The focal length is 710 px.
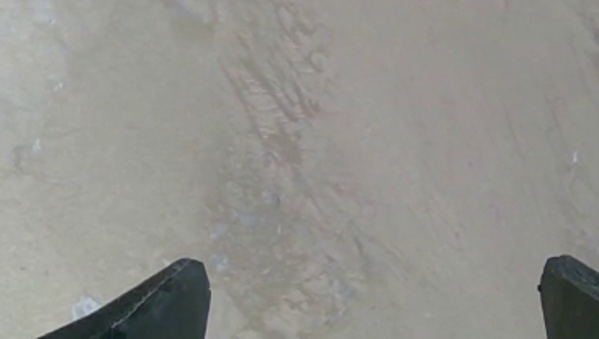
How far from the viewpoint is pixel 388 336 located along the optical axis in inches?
14.02

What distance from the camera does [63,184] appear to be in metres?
0.302

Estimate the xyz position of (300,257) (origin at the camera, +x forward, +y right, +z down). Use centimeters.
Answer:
(34.3, 0.1, 4.2)

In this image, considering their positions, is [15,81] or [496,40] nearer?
[15,81]

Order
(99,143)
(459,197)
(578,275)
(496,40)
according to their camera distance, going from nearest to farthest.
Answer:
1. (578,275)
2. (99,143)
3. (459,197)
4. (496,40)

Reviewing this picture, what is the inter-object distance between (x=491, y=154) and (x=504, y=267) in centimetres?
6.8

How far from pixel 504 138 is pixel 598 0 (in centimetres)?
16.8

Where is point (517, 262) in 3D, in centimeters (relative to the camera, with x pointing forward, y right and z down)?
(40.9, 12.9, 5.5)

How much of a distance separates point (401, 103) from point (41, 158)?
0.190 metres

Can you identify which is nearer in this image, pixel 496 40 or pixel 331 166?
pixel 331 166

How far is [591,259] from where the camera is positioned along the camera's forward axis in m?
0.439

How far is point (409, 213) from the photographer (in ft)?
1.248

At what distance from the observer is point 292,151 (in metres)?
0.356

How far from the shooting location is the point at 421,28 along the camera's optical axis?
0.418m

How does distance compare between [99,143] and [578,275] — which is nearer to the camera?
[578,275]

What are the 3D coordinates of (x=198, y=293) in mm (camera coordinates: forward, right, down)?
(142, -19, 24)

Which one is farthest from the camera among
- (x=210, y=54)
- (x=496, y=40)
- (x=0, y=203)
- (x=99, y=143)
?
(x=496, y=40)

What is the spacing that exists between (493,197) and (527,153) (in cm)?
4.5

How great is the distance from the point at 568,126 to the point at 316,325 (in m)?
0.233

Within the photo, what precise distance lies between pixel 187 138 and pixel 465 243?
0.167 m

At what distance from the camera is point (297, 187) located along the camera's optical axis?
0.352m

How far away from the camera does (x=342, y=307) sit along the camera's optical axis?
0.348m

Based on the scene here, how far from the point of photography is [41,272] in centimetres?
29.0
